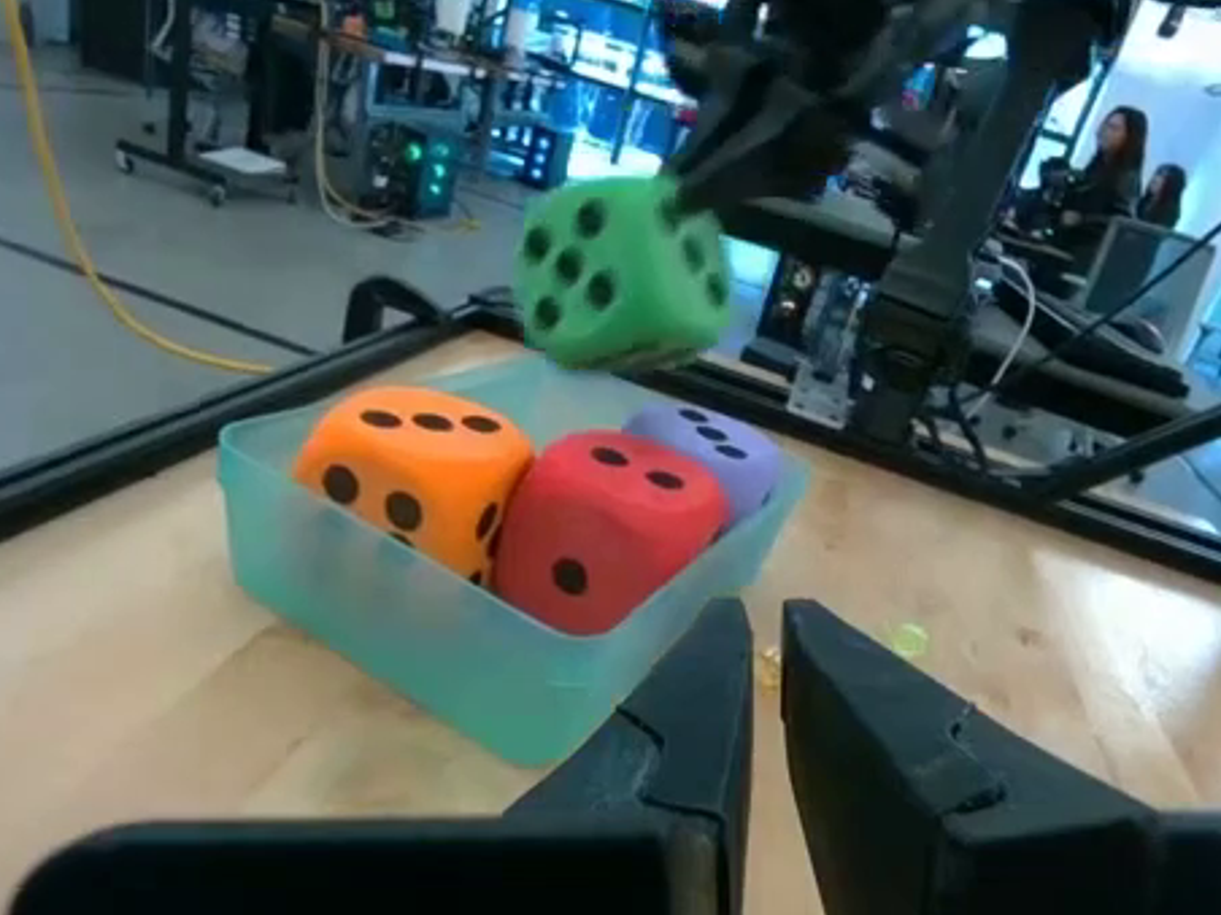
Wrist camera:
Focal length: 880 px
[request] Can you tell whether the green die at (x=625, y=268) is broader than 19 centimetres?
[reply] no
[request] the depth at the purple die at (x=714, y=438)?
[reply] It's about 46.3 centimetres away.
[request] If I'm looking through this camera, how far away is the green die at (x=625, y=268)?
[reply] About 38.1 centimetres from the camera.
